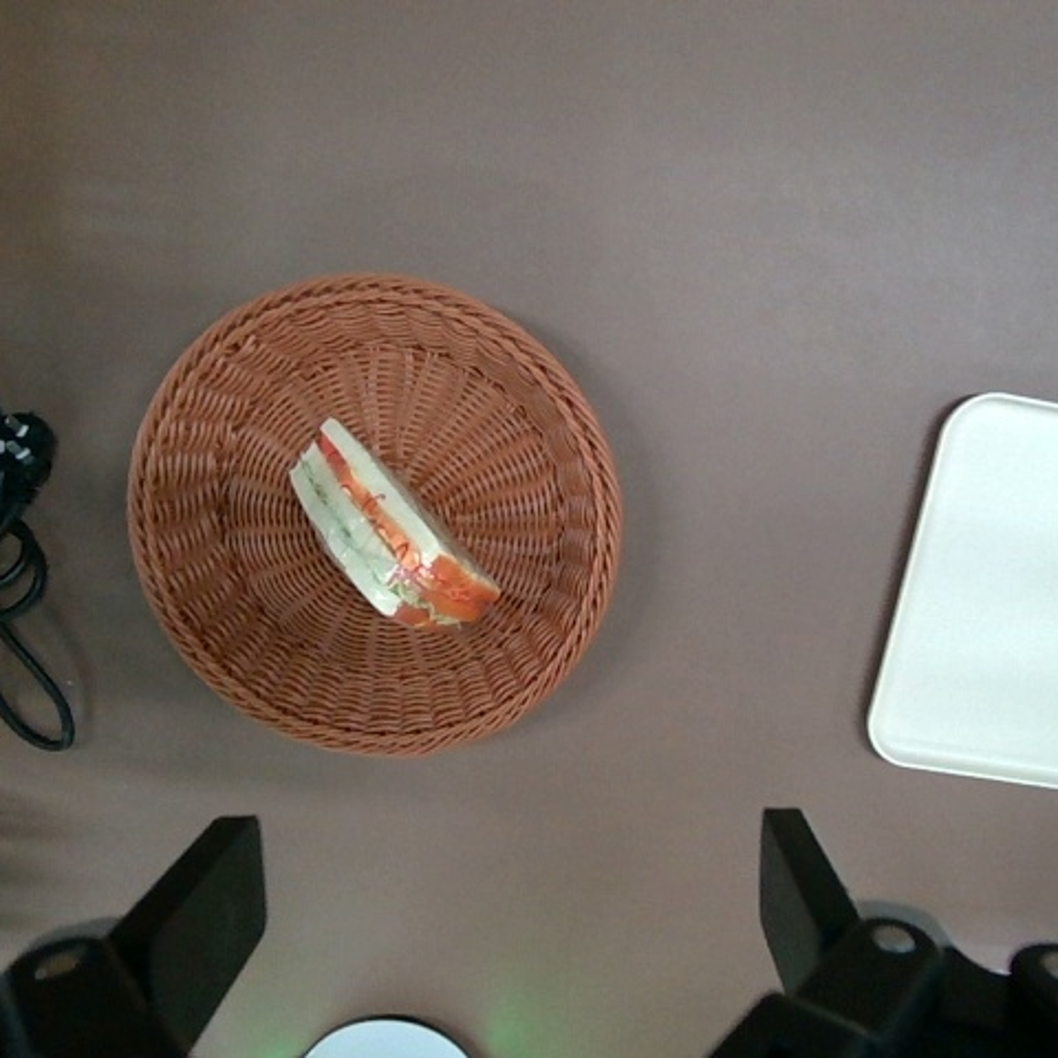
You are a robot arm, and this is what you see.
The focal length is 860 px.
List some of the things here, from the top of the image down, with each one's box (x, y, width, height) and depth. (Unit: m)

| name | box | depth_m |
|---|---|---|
| brown wicker basket | [130, 276, 492, 480] | 0.536 |
| sandwich | [289, 419, 211, 209] | 0.463 |

